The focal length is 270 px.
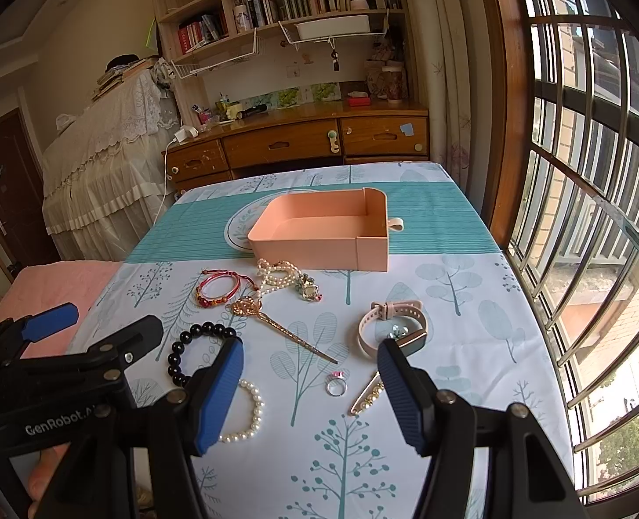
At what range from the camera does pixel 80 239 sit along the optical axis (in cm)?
129.8

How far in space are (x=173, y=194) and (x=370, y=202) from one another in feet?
4.127

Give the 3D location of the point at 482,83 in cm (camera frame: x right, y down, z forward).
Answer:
(51.9, -56.5, 59.9)

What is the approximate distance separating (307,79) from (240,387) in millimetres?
1521

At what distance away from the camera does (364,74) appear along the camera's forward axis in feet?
3.868

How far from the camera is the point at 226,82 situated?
1.272 metres

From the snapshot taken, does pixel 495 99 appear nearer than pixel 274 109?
Yes

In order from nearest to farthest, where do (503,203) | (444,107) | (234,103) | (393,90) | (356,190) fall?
1. (356,190)
2. (503,203)
3. (444,107)
4. (393,90)
5. (234,103)

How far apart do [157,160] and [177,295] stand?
3.885 ft

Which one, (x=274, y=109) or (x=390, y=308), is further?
(x=274, y=109)

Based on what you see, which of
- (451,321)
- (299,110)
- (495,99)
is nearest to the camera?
(451,321)

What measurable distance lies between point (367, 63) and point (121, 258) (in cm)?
181.1

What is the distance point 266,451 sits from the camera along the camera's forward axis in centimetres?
17.4

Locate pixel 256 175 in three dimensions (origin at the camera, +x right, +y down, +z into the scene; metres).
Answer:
(-0.278, -0.380, 1.145)

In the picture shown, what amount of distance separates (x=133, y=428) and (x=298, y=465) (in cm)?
15.7

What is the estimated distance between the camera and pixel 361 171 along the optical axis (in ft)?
1.875

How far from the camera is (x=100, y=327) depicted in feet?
1.014

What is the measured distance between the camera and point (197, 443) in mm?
57

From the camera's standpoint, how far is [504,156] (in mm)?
616

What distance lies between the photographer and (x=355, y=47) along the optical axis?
1083 mm

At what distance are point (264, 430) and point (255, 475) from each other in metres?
0.043

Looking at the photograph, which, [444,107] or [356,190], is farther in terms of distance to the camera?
[444,107]

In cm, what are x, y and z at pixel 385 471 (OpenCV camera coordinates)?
(5.1, 15.7, 15.0)
